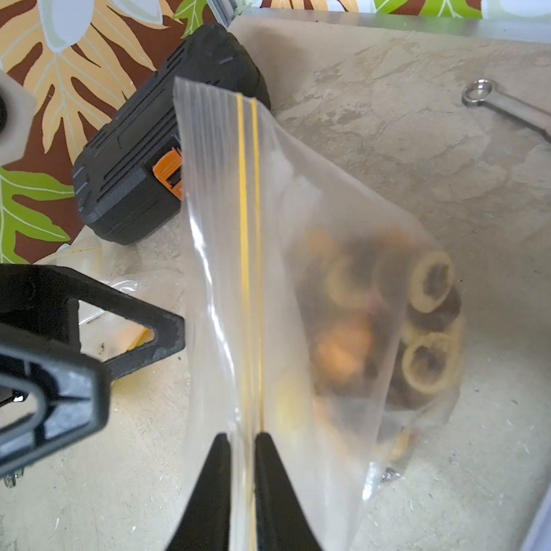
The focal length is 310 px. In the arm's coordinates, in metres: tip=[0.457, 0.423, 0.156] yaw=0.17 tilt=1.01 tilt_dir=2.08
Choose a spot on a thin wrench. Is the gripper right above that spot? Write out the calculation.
Thin wrench: at (534, 117)
Spot straight below the gripper: (340, 446)
Error right in the image: about 0.158 m
Error up in the image: about 0.188 m
Image right, in the arm's axes = (cos(yaw), sin(yaw)) = (cos(0.17), sin(0.17)) = (0.986, 0.169)
Image up, in the arm's axes = (-sin(yaw), cos(yaw)) = (-0.169, 0.986)
Move = error right * image right + error up * image up = 0.158 * (0.986, 0.169) + 0.188 * (-0.169, 0.986) = (0.124, 0.212) m
Target = tip + move = (0.457, 0.423) + (0.124, 0.212) = (0.581, 0.635) m
Length of the move = sqrt(0.124^2 + 0.212^2) = 0.246 m
Lined up (within 0.02 m)? 0.246 >= 0.02, so no
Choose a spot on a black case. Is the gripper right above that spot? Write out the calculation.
Black case: at (127, 203)
Spot straight below the gripper: (340, 446)
Error right in the image: about -0.180 m
Error up in the image: about 0.211 m
Image right, in the arm's axes = (cos(yaw), sin(yaw)) = (cos(0.17), sin(0.17)) = (0.986, 0.169)
Image up, in the arm's axes = (-sin(yaw), cos(yaw)) = (-0.169, 0.986)
Move = error right * image right + error up * image up = -0.180 * (0.986, 0.169) + 0.211 * (-0.169, 0.986) = (-0.213, 0.178) m
Target = tip + move = (0.457, 0.423) + (-0.213, 0.178) = (0.244, 0.601) m
Length of the move = sqrt((-0.213)^2 + 0.178^2) = 0.278 m
Lined up (within 0.02 m)? 0.278 >= 0.02, so no
